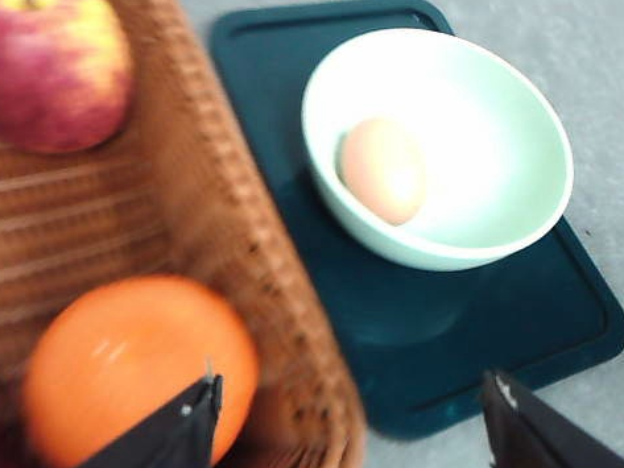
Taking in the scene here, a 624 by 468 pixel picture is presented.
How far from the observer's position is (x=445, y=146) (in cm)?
35.4

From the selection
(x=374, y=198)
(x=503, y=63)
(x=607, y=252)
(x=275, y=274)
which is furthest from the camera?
(x=607, y=252)

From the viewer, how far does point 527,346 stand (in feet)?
1.02

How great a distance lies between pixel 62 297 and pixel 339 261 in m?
0.13

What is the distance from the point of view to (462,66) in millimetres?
338

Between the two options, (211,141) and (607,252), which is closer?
(211,141)

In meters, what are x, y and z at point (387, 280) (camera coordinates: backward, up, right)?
(-0.315, -0.025, 0.040)

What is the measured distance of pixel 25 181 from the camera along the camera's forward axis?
292 mm

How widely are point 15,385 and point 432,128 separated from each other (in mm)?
251

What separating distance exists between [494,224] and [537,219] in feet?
0.09

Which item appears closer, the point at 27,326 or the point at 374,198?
the point at 27,326

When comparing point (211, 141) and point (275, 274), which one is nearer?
point (275, 274)

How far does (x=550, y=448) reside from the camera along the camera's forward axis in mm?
90

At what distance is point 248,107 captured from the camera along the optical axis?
1.146 feet

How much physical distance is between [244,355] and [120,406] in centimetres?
4.4

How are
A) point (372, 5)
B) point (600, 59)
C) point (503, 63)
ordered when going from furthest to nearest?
point (600, 59)
point (372, 5)
point (503, 63)

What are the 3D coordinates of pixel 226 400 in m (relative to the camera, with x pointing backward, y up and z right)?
(-0.204, -0.056, -0.029)

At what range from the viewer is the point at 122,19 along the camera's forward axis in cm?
30.7

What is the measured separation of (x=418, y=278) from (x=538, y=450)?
0.749 feet

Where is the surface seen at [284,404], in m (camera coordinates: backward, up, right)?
(-0.230, -0.065, -0.011)

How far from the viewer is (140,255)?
0.941 feet

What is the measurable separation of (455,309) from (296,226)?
9.6 centimetres

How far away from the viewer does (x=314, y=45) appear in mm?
385
